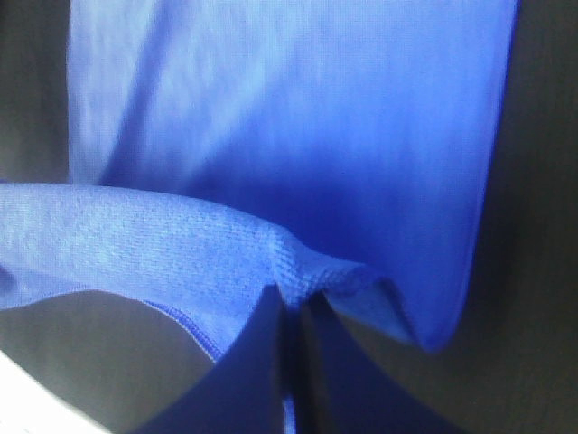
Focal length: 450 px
Operator: Which is closer to where the photo was taken from, the surface at (30,332) or the surface at (461,43)?
Robot: Should be the surface at (461,43).
Operator: Please determine how far apart the surface at (319,63) and the surface at (30,332) are. I need it in cm.
Robot: Close to 38.5 cm.
Operator: So is the surface at (555,417) further from the camera than 10 cm, would you say?
Robot: Yep
Operator: Which has the larger distance to the camera, the surface at (319,63) or the surface at (191,372)?
Robot: I think the surface at (191,372).
Operator: Which has the lower depth value, the surface at (9,66) or the surface at (542,215)?
Robot: The surface at (542,215) sits closer.
